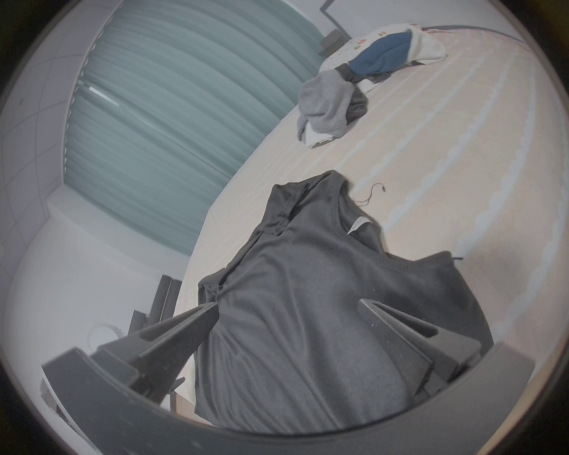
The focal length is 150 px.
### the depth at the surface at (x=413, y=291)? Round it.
10 cm

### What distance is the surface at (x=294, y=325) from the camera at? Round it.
17 cm

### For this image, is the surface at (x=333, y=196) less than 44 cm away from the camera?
yes

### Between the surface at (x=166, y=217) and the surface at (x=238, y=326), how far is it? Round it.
217 cm

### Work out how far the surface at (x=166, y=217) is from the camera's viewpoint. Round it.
177 cm

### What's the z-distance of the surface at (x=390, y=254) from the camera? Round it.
14 cm

